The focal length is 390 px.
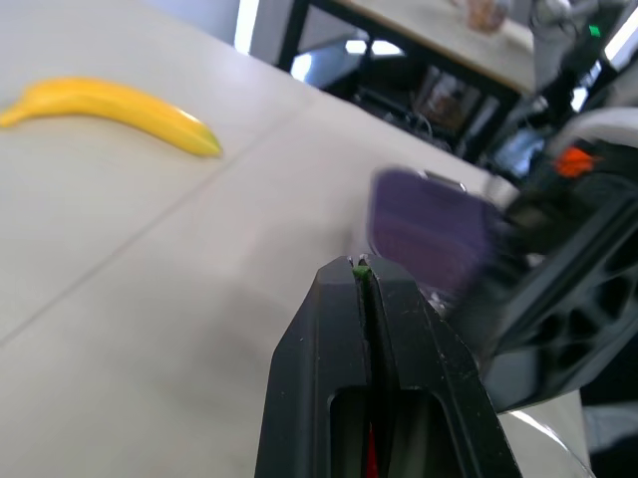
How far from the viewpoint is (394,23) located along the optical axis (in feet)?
3.444

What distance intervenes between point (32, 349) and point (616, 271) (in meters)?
0.277

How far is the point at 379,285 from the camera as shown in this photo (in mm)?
73

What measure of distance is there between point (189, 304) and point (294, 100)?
372 mm

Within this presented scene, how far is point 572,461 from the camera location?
11.43 inches

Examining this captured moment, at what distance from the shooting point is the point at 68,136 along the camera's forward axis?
1.155 ft

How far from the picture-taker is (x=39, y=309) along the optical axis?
240mm

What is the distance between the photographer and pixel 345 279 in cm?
7.7

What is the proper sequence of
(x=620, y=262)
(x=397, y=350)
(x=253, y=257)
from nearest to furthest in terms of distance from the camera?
(x=397, y=350)
(x=620, y=262)
(x=253, y=257)

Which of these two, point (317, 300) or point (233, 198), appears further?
point (233, 198)

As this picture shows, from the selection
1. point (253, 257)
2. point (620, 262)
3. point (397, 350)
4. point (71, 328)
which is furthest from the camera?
point (253, 257)

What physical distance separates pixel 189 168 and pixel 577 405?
409mm

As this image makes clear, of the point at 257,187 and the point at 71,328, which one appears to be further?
the point at 257,187

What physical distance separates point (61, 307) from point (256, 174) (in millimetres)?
216

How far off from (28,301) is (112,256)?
0.058 metres

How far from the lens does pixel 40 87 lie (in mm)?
352

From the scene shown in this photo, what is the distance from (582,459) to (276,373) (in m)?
0.346

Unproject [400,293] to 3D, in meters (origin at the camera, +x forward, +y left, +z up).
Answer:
(0.072, -0.015, -0.010)

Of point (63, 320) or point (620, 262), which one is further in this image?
point (63, 320)

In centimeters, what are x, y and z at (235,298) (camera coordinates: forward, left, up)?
(29.2, 6.3, -4.5)

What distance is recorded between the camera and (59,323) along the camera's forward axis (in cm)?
23.8

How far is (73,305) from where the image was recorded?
24.8 cm

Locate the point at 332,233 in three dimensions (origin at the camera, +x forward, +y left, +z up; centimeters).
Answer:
(37.7, -1.2, 0.5)
